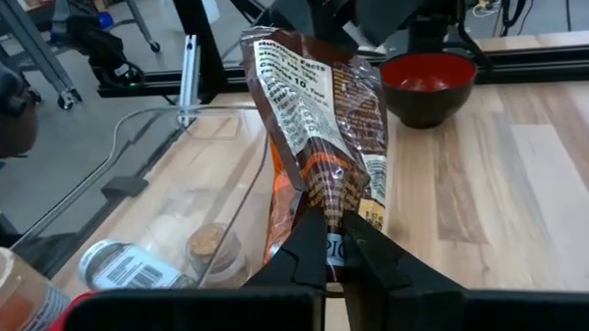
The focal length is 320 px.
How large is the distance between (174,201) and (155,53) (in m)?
3.86

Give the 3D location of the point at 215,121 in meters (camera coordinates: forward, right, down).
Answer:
(0.521, -0.126, -0.070)

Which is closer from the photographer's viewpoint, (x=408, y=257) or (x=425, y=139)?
(x=408, y=257)

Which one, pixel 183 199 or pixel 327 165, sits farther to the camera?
pixel 183 199

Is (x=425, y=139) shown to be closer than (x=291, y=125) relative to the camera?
No

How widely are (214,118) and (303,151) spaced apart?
44.2cm

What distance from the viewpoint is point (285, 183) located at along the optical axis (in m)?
0.12

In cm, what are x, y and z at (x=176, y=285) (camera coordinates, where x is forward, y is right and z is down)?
(24.1, -8.7, 8.9)

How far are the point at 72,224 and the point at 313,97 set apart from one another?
378mm

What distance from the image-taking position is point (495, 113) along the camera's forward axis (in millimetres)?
407

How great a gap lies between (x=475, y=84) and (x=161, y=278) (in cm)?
47.2

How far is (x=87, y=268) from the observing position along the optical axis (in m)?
0.27

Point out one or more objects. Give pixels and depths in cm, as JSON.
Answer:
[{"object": "packet", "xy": [318, 117], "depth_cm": 12.7}, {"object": "red bowl", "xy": [429, 82], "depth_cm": 42.5}]

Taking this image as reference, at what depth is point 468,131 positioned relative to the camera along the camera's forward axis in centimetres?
38.8

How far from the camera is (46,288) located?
20.5cm

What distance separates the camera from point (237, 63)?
1.988 ft

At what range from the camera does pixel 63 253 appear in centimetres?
34.9

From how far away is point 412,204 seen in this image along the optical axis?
316 mm
